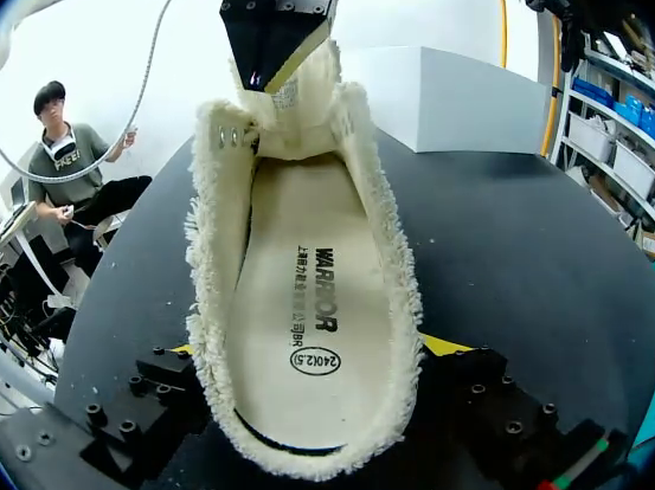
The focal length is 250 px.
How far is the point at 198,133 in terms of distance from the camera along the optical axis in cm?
8.3

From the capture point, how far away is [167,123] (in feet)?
3.814

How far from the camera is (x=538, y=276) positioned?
134 millimetres

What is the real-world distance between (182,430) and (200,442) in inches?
1.81

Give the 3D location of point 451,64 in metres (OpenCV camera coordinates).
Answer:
(0.153, -0.223, 0.218)

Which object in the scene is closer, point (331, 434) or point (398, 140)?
point (331, 434)

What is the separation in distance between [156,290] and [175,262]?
0.095ft

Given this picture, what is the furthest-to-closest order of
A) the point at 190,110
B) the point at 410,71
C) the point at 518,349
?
the point at 190,110
the point at 410,71
the point at 518,349

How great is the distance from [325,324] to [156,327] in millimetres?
112

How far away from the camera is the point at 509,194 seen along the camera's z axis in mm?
217

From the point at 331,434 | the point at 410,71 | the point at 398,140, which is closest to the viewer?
the point at 331,434

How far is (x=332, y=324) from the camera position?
0.093 meters

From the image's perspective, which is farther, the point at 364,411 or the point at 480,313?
the point at 480,313

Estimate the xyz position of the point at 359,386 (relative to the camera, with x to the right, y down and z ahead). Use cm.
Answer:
(1.1, 4.7, 7.3)

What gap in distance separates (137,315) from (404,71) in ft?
1.235

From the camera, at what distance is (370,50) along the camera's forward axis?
1.034ft

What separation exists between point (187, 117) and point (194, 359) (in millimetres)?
1587

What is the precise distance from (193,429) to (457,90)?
383 millimetres

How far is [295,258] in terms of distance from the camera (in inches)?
4.75

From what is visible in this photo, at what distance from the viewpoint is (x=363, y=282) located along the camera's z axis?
0.110 meters

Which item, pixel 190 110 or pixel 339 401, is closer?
pixel 339 401

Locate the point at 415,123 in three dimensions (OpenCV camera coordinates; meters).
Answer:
(0.111, -0.154, 0.276)

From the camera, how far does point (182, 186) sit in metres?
0.273
